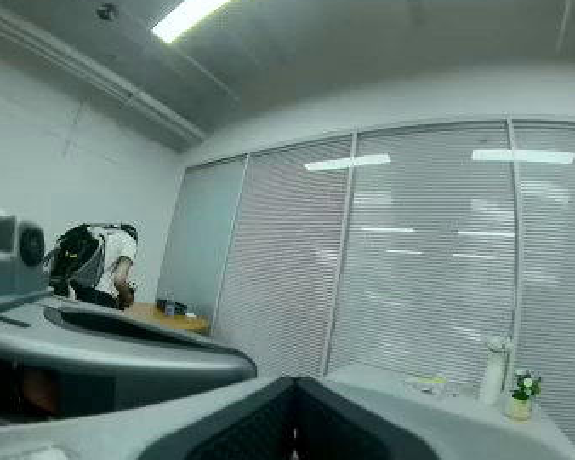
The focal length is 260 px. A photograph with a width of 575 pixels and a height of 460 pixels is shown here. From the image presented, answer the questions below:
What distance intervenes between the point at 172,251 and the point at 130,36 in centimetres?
263.2

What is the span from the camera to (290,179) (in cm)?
230.0

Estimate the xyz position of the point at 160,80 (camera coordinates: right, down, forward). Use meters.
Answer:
(-1.674, -1.980, 2.973)

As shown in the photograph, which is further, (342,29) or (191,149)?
(191,149)

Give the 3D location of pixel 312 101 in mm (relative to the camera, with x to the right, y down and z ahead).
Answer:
(240, -1294, 2435)

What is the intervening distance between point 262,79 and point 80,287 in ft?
9.90

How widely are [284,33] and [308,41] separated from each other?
298mm

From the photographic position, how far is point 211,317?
7.654ft

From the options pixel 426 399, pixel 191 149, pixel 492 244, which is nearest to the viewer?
pixel 426 399

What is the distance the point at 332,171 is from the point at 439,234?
3.224ft

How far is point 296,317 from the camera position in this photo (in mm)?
1862

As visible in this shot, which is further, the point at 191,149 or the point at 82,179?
the point at 191,149

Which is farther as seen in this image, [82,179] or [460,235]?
[82,179]

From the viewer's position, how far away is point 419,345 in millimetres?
1353

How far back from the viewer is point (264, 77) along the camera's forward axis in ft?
9.93

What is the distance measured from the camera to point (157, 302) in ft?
7.41

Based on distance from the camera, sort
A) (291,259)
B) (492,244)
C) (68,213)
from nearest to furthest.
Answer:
(492,244) < (291,259) < (68,213)

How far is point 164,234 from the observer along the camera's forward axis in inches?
124.12

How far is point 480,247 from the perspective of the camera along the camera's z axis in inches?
51.94

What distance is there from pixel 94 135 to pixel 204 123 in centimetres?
148.4

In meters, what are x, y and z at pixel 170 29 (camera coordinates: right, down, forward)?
(-0.989, -1.701, 1.781)

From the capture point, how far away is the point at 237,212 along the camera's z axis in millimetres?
2548

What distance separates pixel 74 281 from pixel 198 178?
222.9 cm
